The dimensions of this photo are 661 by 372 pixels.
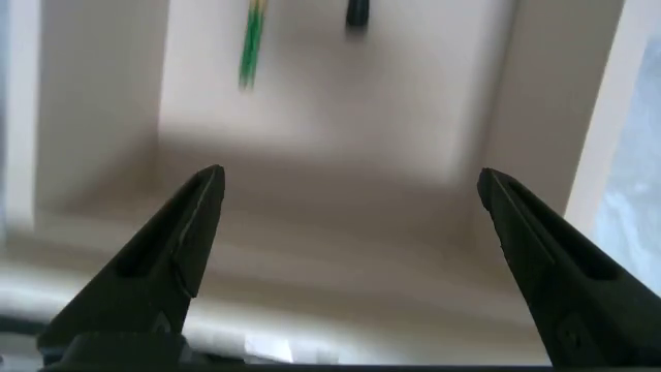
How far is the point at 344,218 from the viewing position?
1.198 feet

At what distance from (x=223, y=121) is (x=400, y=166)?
19.1 centimetres

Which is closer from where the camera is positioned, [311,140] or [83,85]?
[83,85]

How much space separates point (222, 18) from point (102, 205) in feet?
0.687

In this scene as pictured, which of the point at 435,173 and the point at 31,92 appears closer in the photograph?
the point at 31,92

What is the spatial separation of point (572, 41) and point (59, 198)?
0.380 meters

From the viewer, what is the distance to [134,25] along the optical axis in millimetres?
283

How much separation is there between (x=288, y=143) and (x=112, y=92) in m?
0.161

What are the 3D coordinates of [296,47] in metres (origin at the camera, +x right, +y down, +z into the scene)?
(-0.032, -0.140, 0.344)

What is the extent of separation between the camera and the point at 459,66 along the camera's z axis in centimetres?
34.7

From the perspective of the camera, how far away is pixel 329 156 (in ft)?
1.172

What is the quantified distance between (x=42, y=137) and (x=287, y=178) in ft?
0.668

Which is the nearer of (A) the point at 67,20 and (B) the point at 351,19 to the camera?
(A) the point at 67,20

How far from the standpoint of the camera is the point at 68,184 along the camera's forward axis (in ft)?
0.790

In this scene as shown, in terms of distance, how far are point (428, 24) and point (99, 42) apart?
0.294m

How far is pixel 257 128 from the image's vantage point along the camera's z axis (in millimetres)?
353

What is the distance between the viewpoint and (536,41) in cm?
28.0

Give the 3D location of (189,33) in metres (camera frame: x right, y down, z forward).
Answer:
(-0.139, -0.151, 0.336)

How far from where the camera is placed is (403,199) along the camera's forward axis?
362mm

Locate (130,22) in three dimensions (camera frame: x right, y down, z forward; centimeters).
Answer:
(-16.4, -13.4, 27.8)

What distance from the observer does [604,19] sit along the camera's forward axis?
0.692ft
